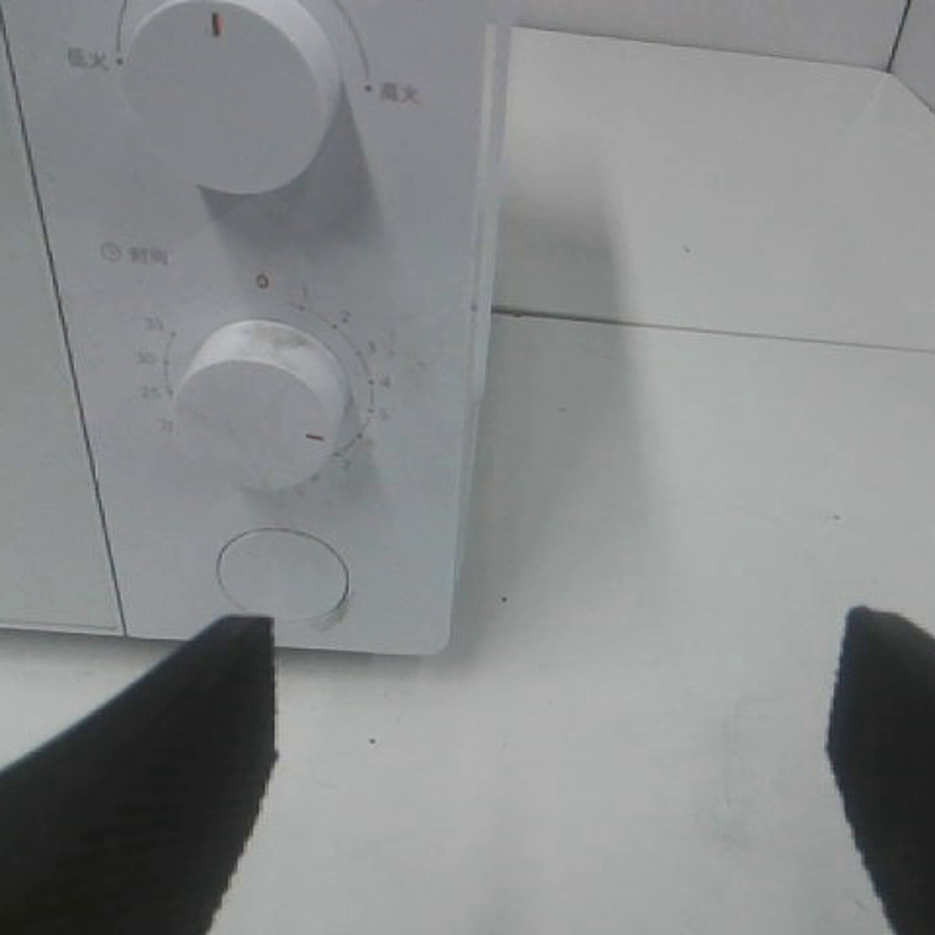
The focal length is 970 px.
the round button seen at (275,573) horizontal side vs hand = left
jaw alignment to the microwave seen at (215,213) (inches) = left by 3, then up by 2
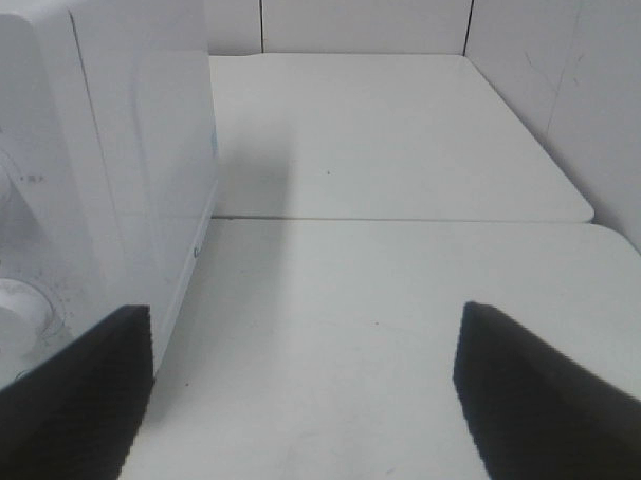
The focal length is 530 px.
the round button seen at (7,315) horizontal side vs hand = left
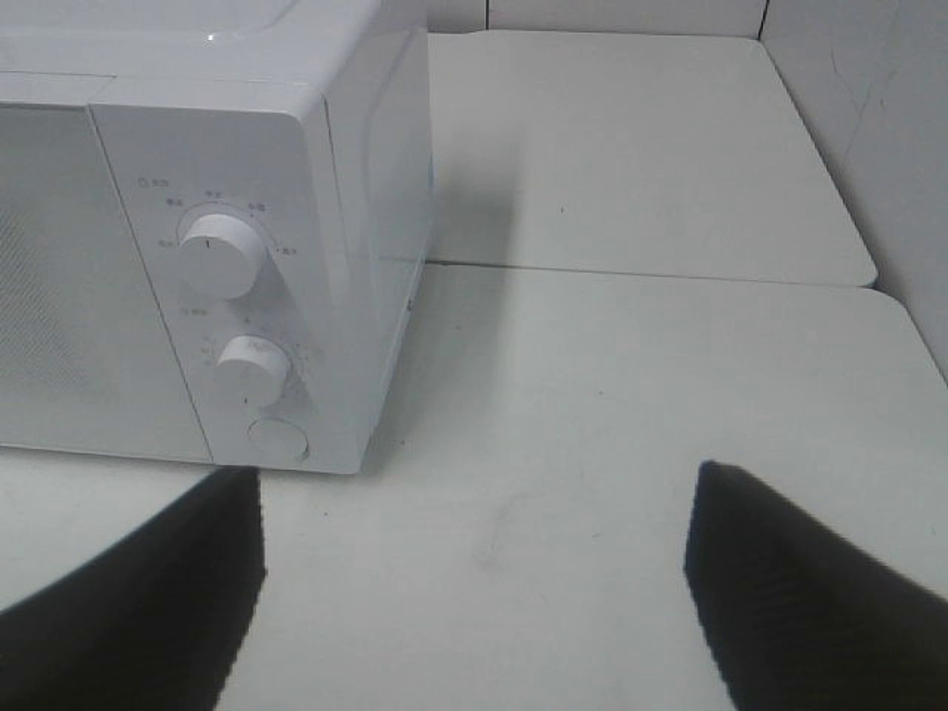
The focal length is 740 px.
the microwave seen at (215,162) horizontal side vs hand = left
